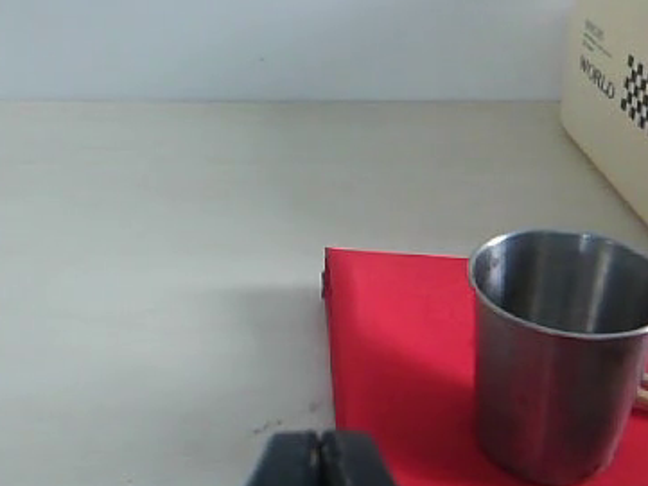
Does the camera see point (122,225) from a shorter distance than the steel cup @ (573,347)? no
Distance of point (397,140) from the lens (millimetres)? 612 mm
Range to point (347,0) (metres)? 0.631 m
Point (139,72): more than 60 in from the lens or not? no
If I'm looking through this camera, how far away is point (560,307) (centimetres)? 35.9 cm
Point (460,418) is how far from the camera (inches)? 14.4 in
